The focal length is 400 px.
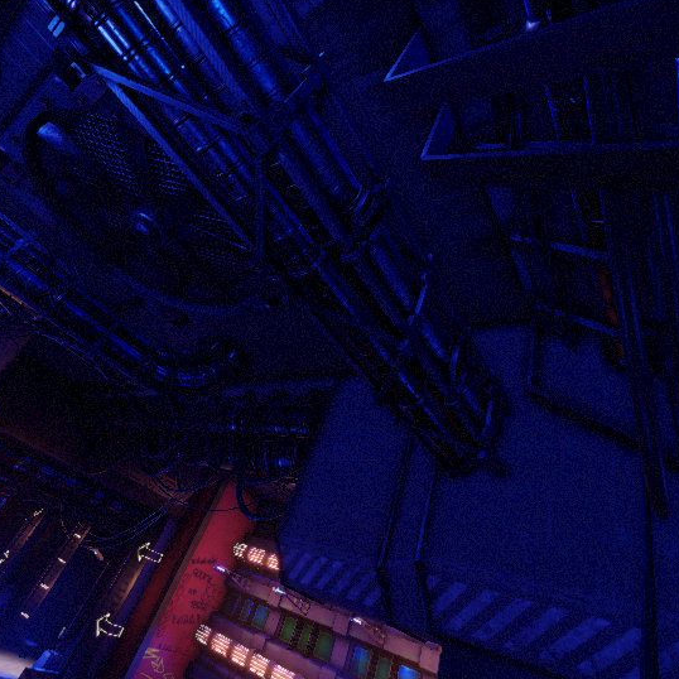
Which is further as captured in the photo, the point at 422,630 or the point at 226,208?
the point at 422,630

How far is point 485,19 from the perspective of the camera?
13.4 feet

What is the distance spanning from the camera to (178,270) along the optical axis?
373 inches

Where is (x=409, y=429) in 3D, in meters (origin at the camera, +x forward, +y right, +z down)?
(6.09, 1.05, 1.32)

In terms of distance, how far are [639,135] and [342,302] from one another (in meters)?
2.89

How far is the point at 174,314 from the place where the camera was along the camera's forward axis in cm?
989

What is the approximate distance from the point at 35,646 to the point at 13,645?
2555 mm

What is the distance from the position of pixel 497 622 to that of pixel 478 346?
4.52 m

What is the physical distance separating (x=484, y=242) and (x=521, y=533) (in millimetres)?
4471

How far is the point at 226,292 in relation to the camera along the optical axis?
30.7 feet

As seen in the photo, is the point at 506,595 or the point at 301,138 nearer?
the point at 301,138

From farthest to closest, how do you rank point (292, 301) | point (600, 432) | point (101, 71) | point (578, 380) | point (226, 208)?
point (578, 380) → point (600, 432) → point (292, 301) → point (226, 208) → point (101, 71)

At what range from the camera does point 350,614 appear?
875 inches

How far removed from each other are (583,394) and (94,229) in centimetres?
1030

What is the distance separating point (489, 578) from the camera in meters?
5.65

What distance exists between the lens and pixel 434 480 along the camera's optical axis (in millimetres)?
6885

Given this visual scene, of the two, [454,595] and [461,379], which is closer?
[461,379]

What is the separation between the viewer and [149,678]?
931 inches

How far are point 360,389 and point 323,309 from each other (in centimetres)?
729

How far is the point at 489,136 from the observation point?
495 centimetres

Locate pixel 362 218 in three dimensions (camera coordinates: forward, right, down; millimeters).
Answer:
(3939, 237, -1208)

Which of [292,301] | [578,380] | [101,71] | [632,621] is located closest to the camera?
[101,71]

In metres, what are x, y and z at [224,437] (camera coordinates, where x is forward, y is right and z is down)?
(16.89, -4.68, 3.93)
